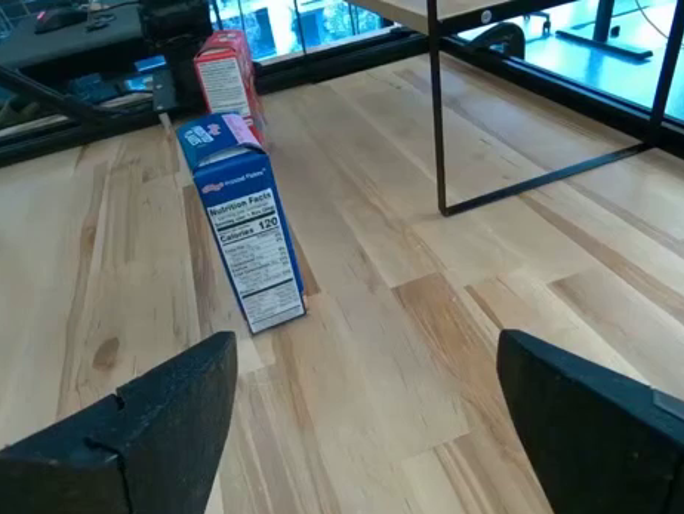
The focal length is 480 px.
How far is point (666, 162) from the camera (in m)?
0.397
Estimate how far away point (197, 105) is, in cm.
67.5
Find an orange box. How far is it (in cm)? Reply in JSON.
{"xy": [224, 58], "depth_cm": 43.4}
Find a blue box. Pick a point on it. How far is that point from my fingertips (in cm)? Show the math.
Where the fingertips would meet: at (374, 348), depth ≈ 10.9 cm
Blue box: at (227, 160), depth ≈ 24.8 cm
Ahead = object depth − fingertip depth = 24.8 − 10.9 = 13.9 cm
Right of the fingertips ≈ -6.3 cm
Down from the fingertips ≈ -7.3 cm
Straight-line distance = √(ahead² + right² + down²) = √(13.9² + (-6.3)² + (-7.3)²) = 16.9 cm
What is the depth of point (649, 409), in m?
0.067
